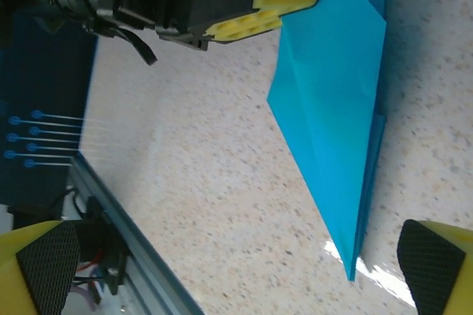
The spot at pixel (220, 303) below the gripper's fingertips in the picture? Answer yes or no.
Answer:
yes
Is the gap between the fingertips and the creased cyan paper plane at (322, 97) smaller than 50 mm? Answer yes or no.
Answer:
no
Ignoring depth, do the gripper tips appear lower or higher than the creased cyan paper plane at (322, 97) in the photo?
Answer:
lower
